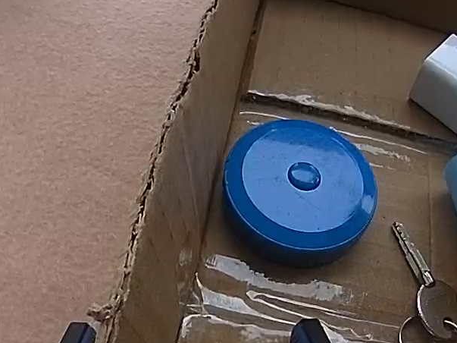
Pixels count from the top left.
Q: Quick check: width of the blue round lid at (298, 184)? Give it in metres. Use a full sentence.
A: The estimated width of the blue round lid at (298, 184) is 0.047 metres.
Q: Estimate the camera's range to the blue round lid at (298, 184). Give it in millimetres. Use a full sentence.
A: In camera coordinates, the blue round lid at (298, 184) has a depth of 136 millimetres.
